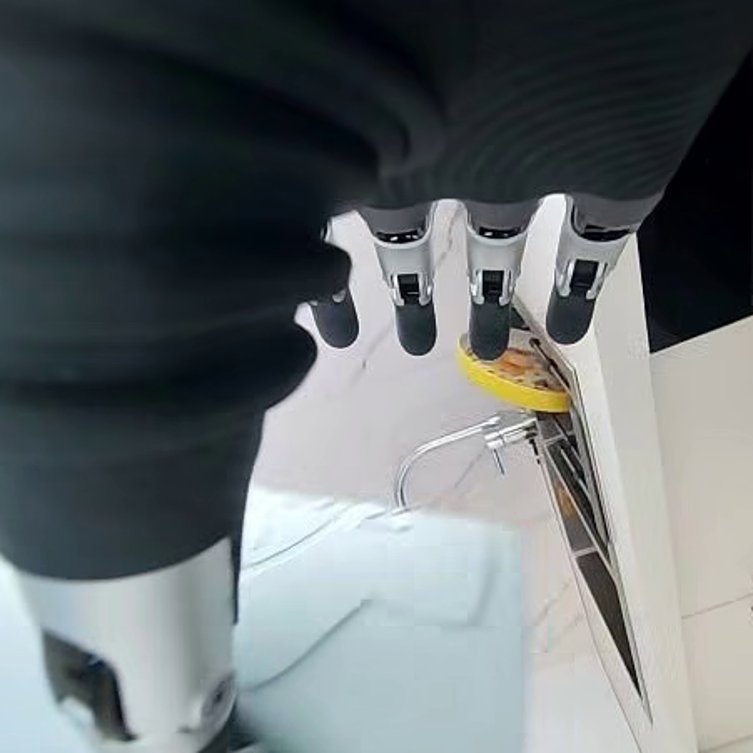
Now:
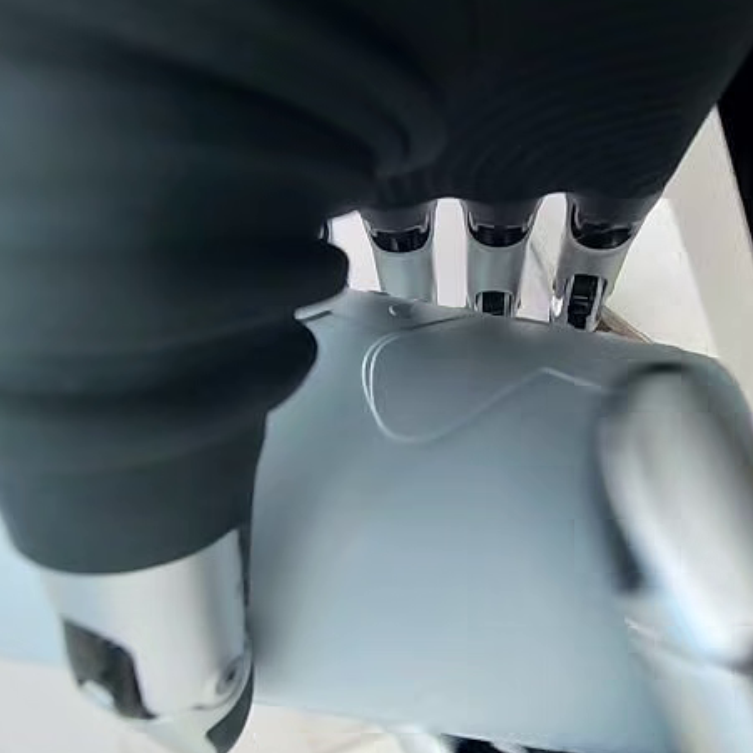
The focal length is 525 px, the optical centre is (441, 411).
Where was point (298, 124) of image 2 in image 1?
on the gripper
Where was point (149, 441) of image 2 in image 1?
on the gripper
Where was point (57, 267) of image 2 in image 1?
on the gripper
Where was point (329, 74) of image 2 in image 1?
on the gripper
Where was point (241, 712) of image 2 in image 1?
on the gripper
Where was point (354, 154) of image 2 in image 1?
on the gripper
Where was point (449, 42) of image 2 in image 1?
on the gripper
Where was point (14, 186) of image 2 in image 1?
on the gripper
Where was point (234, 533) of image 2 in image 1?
on the gripper
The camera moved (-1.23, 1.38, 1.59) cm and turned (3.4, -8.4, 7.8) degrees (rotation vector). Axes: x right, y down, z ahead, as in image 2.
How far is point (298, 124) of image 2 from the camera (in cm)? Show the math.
Match in image 1: it moves with the camera, so can't triangulate
Estimated depth ~ 4.6 cm
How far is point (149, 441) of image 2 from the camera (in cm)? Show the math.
Match in image 1: it moves with the camera, so can't triangulate
Estimated depth ~ 5.0 cm
